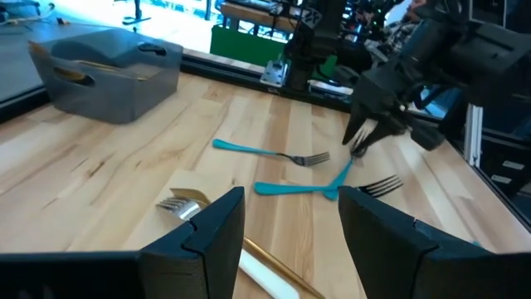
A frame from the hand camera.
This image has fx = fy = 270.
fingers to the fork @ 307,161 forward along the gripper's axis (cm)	28.3
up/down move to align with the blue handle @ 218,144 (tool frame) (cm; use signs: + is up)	-6.8
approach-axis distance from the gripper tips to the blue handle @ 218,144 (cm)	27.7
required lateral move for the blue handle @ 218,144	left
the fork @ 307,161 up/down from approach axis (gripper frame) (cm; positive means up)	-9.7
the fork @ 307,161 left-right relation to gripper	right
